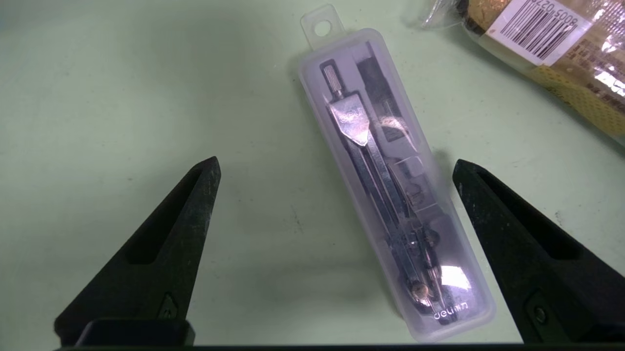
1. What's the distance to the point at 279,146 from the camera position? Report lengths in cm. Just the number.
14.1
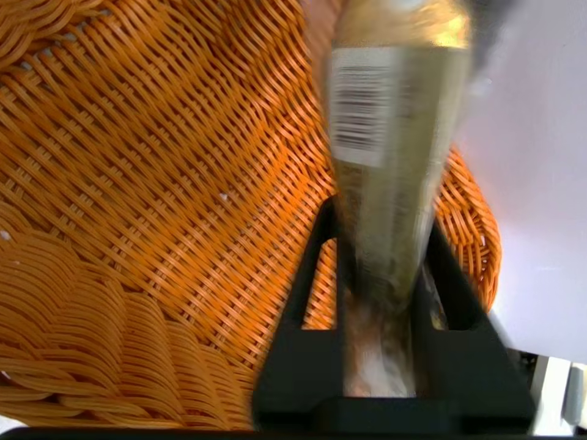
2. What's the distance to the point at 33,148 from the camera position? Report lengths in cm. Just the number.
16.7
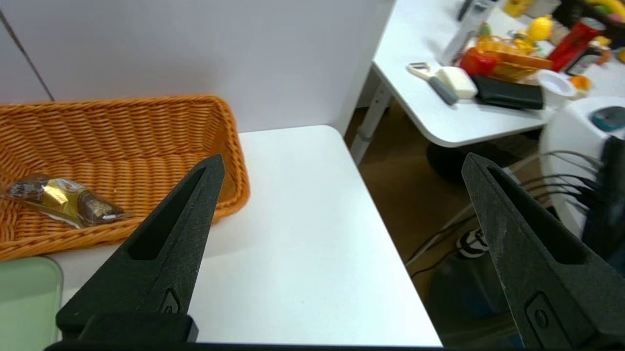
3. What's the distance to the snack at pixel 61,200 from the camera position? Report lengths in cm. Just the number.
35.5
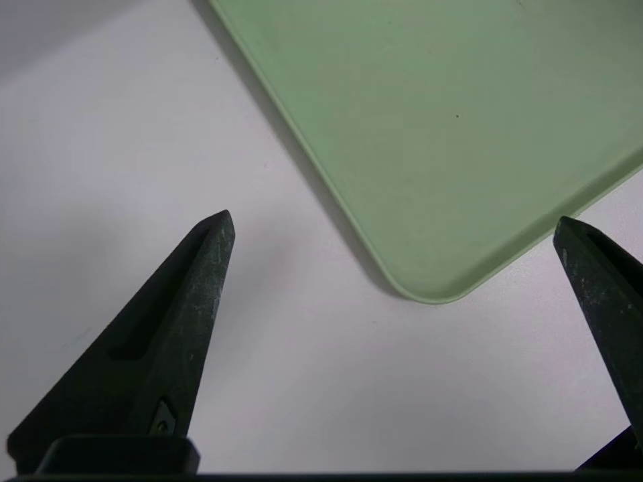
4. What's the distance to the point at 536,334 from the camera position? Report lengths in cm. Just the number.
25.3
